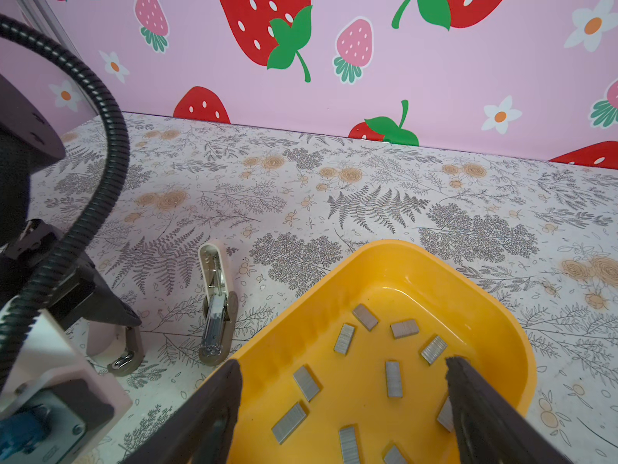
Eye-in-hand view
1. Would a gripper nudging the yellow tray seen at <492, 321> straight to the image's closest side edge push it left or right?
Right.
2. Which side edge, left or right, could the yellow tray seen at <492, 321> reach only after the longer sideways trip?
Left.
